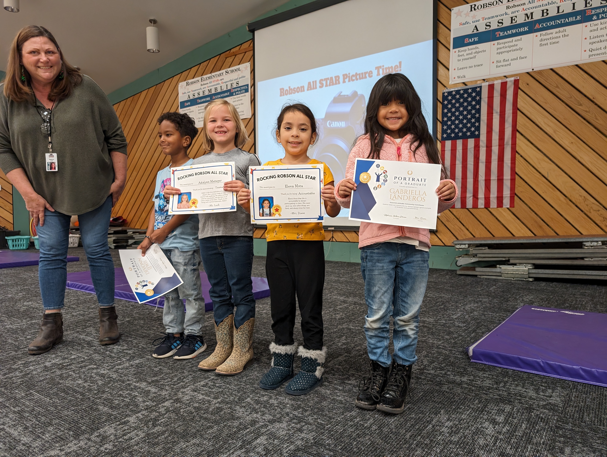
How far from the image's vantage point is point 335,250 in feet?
15.7

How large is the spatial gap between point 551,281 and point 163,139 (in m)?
3.12

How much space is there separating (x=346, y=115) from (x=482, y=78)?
4.47 ft

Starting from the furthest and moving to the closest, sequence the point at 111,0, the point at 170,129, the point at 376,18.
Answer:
the point at 111,0
the point at 376,18
the point at 170,129

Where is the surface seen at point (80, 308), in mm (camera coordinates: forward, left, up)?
(2600, 1402, -502)

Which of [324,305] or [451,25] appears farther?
[451,25]

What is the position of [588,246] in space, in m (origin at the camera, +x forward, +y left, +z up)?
(3.13, -2.16, -0.13)

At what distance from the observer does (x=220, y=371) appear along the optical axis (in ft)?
4.97

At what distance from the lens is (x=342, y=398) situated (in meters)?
1.33

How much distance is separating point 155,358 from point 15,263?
3.85 metres

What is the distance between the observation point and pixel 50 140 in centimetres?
182

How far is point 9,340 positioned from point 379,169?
1928 mm

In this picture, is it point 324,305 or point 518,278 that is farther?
point 518,278

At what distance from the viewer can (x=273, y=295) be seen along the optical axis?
148cm

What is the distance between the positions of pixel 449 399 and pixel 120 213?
299 inches

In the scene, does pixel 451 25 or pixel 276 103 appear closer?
pixel 451 25

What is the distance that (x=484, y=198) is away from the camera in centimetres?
384

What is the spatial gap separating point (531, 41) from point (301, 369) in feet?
11.6

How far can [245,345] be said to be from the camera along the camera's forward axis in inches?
63.6

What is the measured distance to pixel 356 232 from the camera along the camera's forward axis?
4609 millimetres

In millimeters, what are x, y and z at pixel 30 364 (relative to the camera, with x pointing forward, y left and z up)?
(1647, 1087, -544)

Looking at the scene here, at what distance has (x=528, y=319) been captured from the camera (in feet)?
6.79

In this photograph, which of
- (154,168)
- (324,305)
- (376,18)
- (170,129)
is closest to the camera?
(170,129)
